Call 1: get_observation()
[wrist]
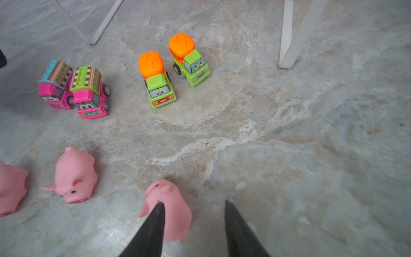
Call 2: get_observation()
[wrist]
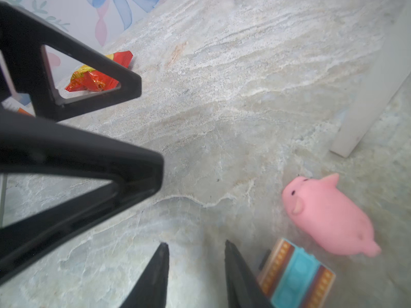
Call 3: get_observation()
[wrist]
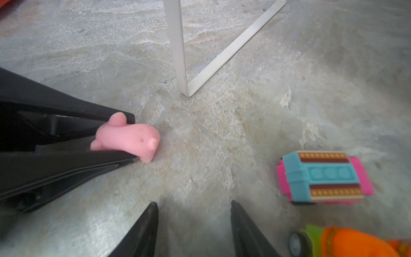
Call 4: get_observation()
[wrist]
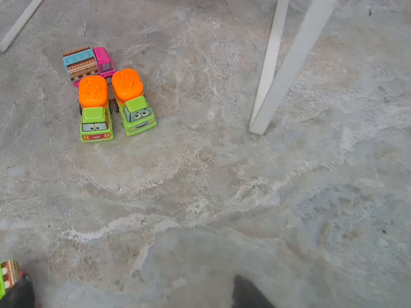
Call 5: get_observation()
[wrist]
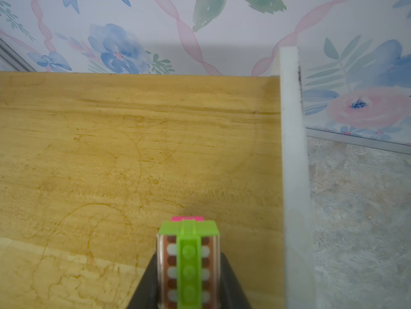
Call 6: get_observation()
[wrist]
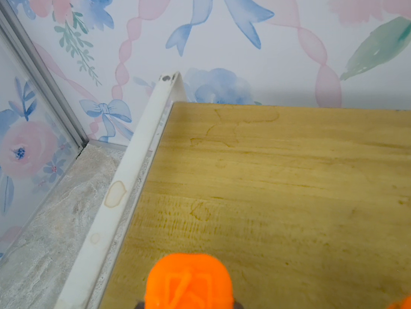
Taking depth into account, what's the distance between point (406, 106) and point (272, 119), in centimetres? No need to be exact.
33
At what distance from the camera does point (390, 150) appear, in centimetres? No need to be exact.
14
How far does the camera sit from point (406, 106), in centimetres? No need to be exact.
39
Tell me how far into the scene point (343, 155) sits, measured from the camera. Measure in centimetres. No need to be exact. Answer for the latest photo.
14
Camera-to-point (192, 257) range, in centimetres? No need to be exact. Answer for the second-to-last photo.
7
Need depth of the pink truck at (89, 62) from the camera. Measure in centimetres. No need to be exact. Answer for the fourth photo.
25
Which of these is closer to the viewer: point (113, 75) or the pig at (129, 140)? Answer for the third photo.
pig at (129, 140)
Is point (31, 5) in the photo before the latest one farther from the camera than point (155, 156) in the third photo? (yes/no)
yes
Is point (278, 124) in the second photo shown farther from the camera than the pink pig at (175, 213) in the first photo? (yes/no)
yes
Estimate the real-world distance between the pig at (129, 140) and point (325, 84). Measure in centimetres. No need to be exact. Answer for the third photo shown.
19
